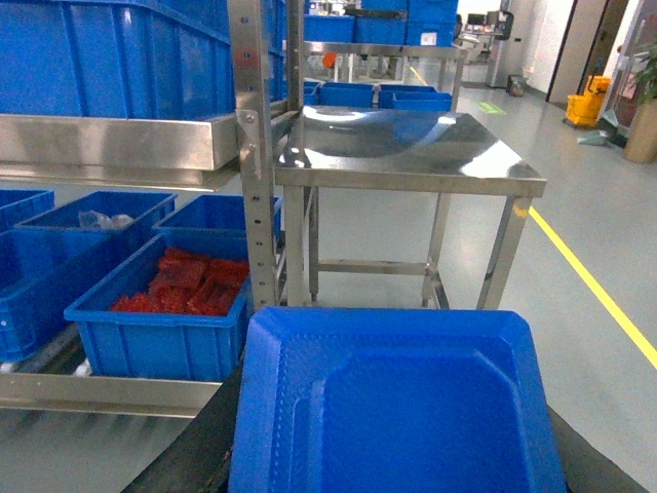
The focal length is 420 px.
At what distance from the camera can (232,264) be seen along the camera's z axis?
1.20 metres

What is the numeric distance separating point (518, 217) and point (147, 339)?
83.1 centimetres

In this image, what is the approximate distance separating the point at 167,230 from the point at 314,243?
0.54 metres

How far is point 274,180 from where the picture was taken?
2.786 feet

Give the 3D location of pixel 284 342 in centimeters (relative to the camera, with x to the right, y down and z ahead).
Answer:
(-0.8, 1.3, 6.5)

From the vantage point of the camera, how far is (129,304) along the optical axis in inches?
39.70

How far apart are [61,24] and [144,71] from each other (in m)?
0.11

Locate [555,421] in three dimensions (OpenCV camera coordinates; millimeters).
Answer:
(37, 28, 71)

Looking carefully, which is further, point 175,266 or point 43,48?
point 175,266

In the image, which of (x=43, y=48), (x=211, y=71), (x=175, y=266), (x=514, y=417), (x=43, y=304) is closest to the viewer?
(x=514, y=417)

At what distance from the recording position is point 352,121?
1.22 meters

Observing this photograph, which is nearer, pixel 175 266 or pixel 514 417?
pixel 514 417

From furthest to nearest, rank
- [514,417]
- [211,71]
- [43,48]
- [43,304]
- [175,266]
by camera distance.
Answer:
[175,266], [43,304], [211,71], [43,48], [514,417]

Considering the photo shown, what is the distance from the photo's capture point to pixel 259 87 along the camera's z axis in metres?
0.69

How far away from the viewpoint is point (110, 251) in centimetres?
125.7

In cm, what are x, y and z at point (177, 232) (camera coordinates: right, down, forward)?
(-49.3, -7.6, 126.9)

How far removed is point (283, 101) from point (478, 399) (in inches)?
53.44

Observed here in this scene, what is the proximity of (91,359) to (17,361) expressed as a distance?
7.56 inches

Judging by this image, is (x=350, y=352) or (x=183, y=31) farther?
(x=183, y=31)

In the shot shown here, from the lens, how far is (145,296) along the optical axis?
1.04m

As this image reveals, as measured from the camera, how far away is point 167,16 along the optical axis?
0.61 metres

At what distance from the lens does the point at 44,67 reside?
566 millimetres

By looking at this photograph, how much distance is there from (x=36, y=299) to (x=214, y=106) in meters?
0.61
